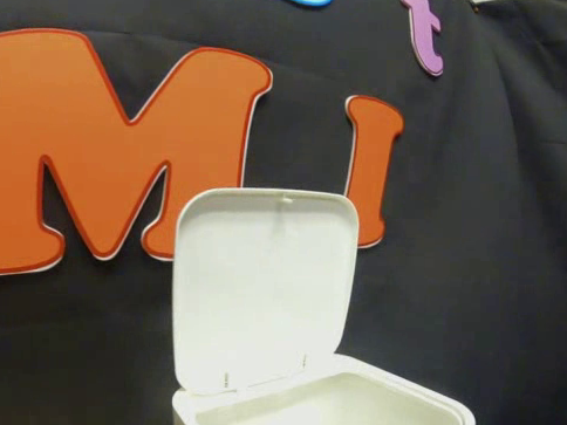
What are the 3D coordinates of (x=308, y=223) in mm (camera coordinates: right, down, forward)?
(24, 11, 364)

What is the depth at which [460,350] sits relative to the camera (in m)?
0.756

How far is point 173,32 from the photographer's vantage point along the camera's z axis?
438 millimetres

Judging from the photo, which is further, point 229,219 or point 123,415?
point 123,415

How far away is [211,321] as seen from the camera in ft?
1.022

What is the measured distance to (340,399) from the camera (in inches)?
13.73

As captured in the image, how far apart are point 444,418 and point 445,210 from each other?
2.060 feet

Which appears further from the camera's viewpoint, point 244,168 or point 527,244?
point 527,244

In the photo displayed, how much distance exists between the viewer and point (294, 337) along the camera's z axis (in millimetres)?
367

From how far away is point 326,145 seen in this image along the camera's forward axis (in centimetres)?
61.3

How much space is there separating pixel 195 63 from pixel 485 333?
0.836 meters

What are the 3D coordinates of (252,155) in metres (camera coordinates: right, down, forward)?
(-0.041, -0.093, 0.524)

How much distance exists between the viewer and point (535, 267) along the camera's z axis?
0.742 m

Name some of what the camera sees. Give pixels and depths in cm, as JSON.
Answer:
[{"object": "lid", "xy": [265, 290], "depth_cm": 34.5}]

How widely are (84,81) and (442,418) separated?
0.531 meters

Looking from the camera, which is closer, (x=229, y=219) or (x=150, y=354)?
(x=229, y=219)

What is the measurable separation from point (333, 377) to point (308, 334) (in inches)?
2.33

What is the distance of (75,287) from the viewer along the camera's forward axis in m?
0.385
